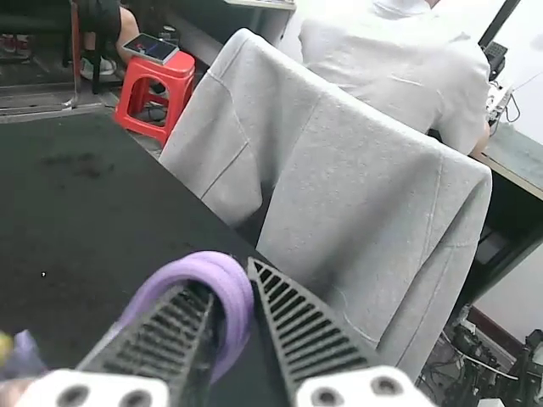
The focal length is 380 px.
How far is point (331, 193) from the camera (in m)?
0.60
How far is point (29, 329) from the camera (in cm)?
40.1
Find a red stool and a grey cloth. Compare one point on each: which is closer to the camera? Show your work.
Red stool: pixel (176, 74), depth: about 173.1 cm
Grey cloth: pixel (377, 211), depth: about 58.0 cm
Depths: 58.0 < 173.1
Closer to the camera: grey cloth
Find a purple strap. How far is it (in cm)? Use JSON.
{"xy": [214, 269], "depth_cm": 11.2}
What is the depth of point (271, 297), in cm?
11.1
